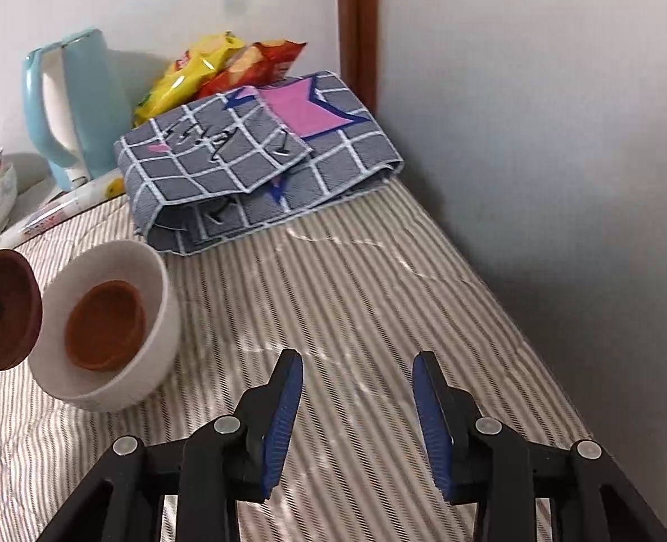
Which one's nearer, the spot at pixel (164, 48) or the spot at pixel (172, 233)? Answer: the spot at pixel (172, 233)
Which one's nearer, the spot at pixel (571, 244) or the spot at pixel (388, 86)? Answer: the spot at pixel (571, 244)
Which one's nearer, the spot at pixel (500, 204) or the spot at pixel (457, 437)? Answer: the spot at pixel (457, 437)
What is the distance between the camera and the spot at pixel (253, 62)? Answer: roughly 13 inches
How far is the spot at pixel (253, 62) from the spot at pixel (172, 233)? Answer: roughly 9 inches
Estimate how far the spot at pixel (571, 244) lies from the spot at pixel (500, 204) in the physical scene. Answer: roughly 4 inches
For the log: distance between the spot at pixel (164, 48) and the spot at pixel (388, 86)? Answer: roughly 15 inches
